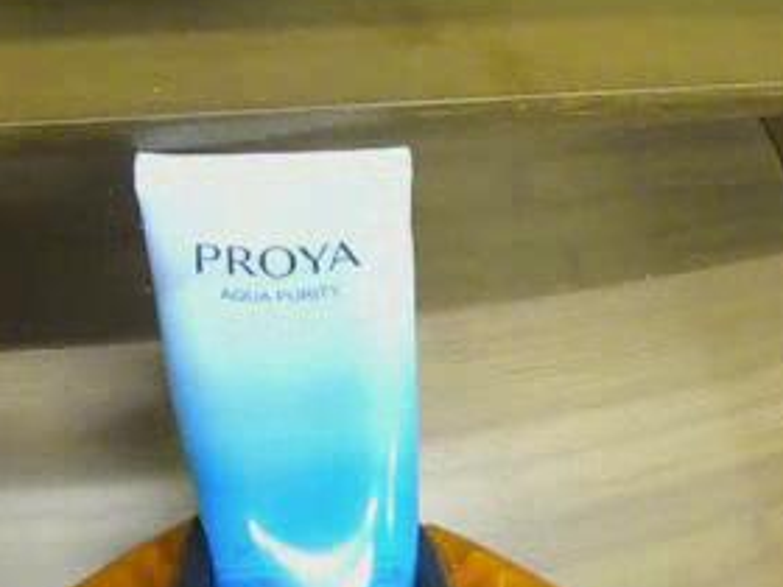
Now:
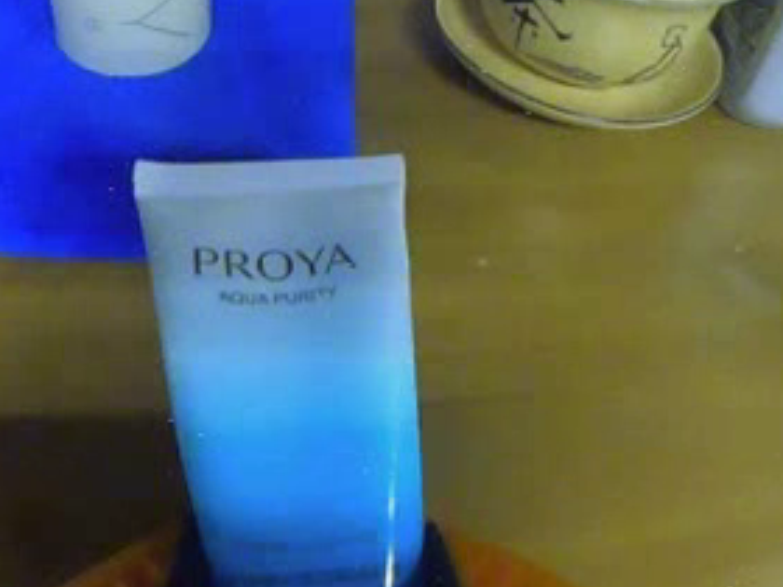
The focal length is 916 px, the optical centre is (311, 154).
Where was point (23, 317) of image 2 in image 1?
out of view
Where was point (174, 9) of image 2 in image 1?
out of view
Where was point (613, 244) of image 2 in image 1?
out of view
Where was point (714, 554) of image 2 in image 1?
out of view
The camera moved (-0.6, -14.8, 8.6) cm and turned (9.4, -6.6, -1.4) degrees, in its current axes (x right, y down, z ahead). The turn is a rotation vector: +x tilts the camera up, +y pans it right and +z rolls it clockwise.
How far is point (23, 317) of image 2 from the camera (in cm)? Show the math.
In image 1: out of view, so can't triangulate
Depth: about 18.8 cm
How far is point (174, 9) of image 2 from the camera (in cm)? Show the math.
In image 1: out of view, so can't triangulate
Depth: about 21.5 cm
